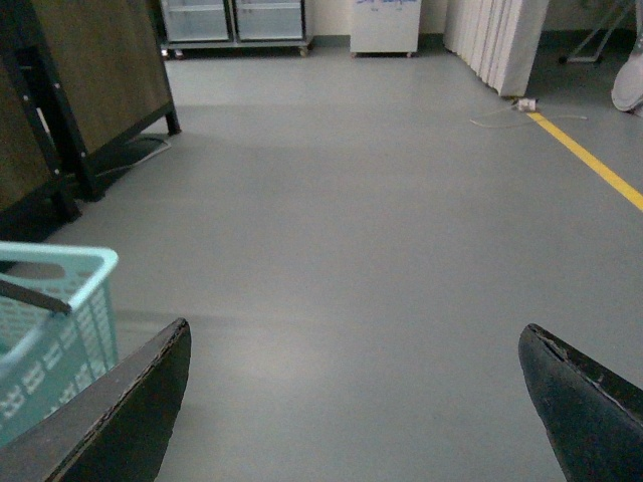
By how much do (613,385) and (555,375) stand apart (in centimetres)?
1.2

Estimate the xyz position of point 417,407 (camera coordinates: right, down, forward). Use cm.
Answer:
(16.1, 27.2, 67.0)

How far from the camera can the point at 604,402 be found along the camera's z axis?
0.240 ft

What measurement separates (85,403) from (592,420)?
0.094 metres

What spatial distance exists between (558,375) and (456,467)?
603 mm

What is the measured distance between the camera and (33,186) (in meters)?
1.095

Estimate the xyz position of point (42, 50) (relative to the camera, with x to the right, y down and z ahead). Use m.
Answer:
(-0.768, -0.538, 1.091)

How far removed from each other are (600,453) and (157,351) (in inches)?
3.49

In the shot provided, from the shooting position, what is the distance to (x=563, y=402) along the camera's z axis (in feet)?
0.273

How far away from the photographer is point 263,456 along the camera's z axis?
2.023 feet

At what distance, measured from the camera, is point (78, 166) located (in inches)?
49.86

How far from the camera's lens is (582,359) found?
0.083 m

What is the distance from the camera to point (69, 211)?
1221 mm

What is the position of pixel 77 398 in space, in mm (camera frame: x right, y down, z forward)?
(-43, 27, 69)

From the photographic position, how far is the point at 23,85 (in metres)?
1.061

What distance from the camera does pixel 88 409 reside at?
6.8 cm
